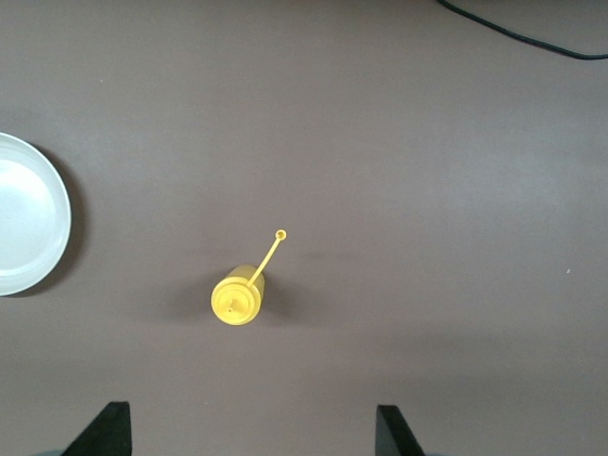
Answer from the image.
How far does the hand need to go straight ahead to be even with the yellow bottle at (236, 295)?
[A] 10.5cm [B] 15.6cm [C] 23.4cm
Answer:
C
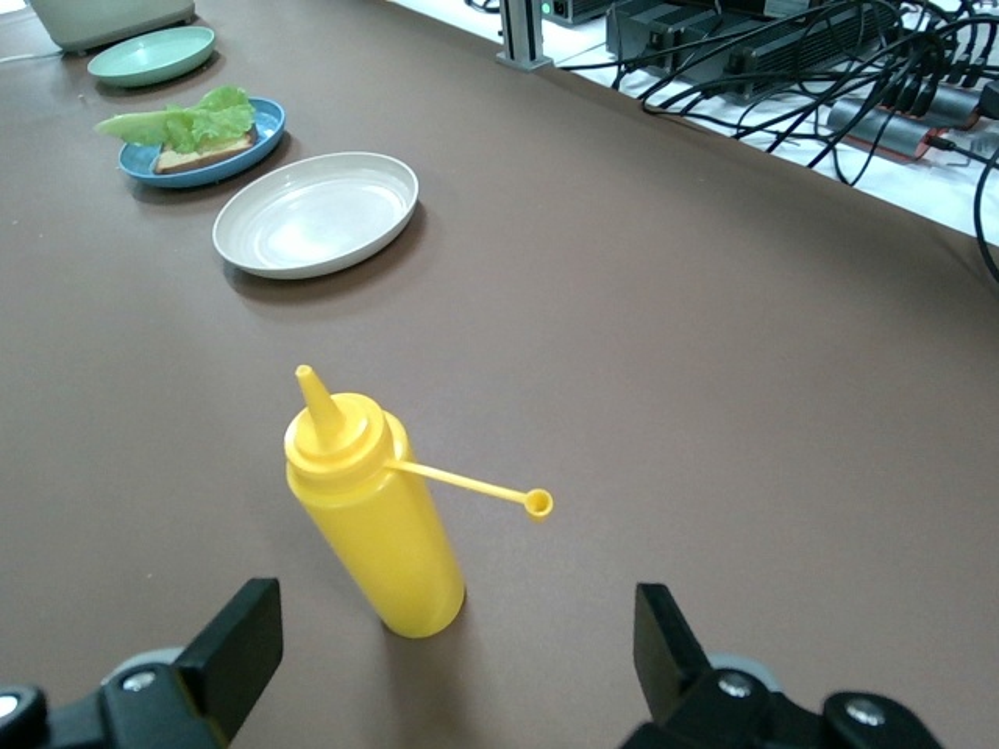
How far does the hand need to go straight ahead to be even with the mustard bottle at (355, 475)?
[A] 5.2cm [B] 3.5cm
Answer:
A
